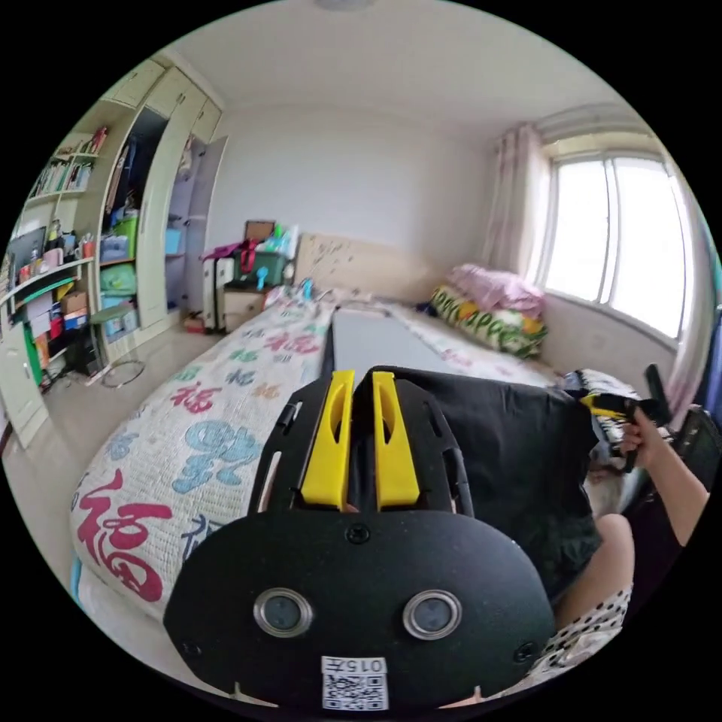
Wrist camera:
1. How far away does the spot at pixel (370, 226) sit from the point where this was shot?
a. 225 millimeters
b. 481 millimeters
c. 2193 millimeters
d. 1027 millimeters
c
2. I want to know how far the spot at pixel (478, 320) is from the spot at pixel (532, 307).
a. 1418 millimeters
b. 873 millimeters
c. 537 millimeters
c
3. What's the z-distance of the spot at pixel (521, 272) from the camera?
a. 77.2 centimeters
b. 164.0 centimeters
b
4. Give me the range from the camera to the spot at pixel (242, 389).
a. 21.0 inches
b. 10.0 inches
a
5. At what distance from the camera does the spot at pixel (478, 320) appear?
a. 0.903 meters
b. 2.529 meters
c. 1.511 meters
c
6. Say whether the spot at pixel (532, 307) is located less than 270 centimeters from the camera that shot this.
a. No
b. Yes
b
